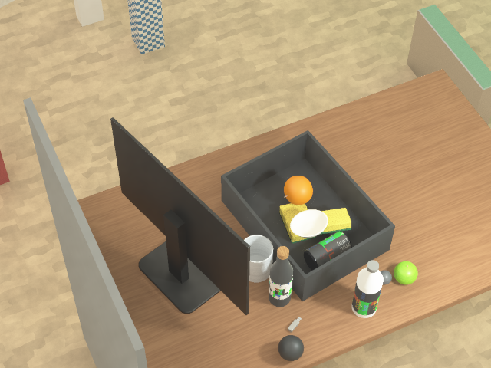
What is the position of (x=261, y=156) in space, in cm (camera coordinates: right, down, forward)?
(4.5, -7.9, 280.7)

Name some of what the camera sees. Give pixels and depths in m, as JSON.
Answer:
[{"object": "sponge", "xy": [337, 221], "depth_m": 2.727}]

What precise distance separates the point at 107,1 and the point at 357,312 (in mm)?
2391

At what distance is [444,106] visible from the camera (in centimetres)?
308.2

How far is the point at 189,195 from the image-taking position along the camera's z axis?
7.713 ft

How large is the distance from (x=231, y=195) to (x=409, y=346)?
3.546ft

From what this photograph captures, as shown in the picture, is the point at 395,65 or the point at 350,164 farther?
the point at 395,65

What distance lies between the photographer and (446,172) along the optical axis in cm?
292.9

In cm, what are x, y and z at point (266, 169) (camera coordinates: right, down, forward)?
(6.1, -4.1, 286.9)

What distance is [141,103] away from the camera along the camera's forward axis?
13.564ft

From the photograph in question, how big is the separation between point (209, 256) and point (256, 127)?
164.4 centimetres

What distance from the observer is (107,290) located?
7.072 ft

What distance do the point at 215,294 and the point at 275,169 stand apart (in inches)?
17.37

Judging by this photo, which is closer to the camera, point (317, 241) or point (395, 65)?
point (317, 241)

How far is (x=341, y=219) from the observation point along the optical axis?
2.73m

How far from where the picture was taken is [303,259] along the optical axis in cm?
274.1

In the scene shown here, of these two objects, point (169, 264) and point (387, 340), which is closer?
point (169, 264)

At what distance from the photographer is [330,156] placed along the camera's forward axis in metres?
2.81
